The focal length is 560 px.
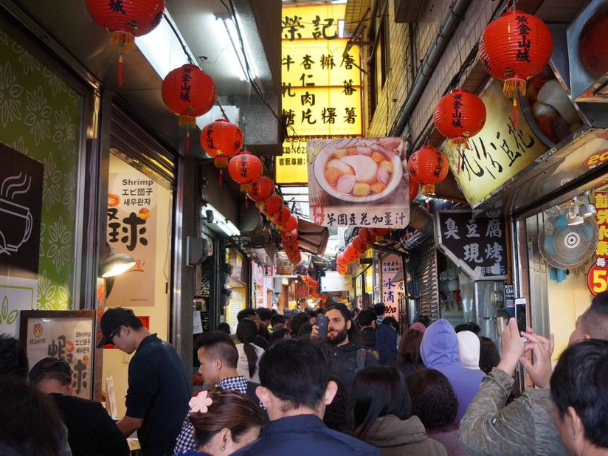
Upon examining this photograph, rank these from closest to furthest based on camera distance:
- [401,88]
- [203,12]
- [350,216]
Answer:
[203,12]
[350,216]
[401,88]

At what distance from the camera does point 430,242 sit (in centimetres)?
1229

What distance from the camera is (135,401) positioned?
4.28m

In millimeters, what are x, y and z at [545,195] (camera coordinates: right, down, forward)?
(2984, -396, 6749)

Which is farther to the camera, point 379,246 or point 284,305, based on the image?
point 284,305

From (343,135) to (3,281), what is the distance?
8126mm

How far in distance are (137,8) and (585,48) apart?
3109 millimetres

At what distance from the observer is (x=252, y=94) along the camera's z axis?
8.48 metres

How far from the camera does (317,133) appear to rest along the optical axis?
37.2 feet

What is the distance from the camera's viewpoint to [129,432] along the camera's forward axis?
4.24 m

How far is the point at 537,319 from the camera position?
306 inches

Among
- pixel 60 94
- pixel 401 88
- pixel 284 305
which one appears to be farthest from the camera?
pixel 284 305

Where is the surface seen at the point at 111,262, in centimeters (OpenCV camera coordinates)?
(-196, 35, 591)

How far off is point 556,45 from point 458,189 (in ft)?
13.3

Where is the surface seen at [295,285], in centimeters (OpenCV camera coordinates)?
(-57, 409, 4026)

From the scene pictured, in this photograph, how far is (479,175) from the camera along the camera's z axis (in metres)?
7.22

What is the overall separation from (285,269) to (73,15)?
2178 cm

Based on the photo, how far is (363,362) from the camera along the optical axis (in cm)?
587

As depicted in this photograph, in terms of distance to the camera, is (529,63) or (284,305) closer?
(529,63)

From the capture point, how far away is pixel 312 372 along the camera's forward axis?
2.28 metres

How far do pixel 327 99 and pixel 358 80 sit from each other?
767 millimetres

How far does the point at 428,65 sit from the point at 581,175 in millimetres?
3774

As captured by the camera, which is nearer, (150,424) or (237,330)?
(150,424)
